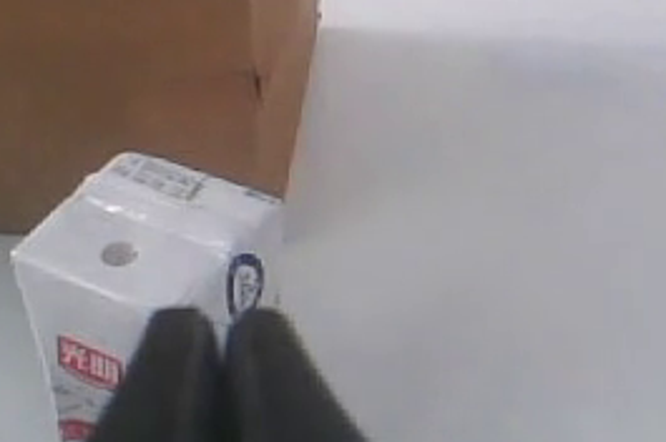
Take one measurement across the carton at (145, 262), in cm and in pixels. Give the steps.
Real size: about 6.0 cm
Opposite edges: (36, 346), (244, 188)
Apparent size = sqrt((244 - 36)^2 + (346 - 188)^2) = 261 px
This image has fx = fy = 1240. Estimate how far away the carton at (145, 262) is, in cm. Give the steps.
Distance from the camera = focal length * real size / apparent size = 1240 * 6.0 / 261 = 28.5 cm
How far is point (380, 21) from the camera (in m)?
0.519
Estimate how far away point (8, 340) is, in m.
0.386
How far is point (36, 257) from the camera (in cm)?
27.2
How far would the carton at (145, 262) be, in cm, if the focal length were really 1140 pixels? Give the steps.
Distance from the camera = focal length * real size / apparent size = 1140 * 6.0 / 261 = 26.2 cm
